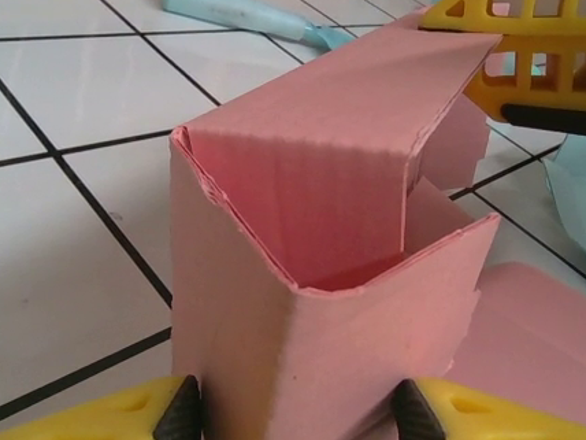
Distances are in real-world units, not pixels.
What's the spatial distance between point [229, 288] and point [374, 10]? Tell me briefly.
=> Around 0.525 m.
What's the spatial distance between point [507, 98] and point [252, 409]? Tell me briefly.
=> Roughly 0.122 m.
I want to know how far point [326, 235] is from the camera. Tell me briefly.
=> About 0.079 m from the camera.
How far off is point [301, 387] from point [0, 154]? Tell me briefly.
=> approx 0.194 m
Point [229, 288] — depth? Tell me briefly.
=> 0.075 m from the camera.
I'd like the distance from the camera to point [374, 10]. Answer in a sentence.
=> It's roughly 0.542 m from the lens.
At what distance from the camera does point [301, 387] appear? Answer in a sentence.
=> The camera is 0.070 m from point [301, 387].
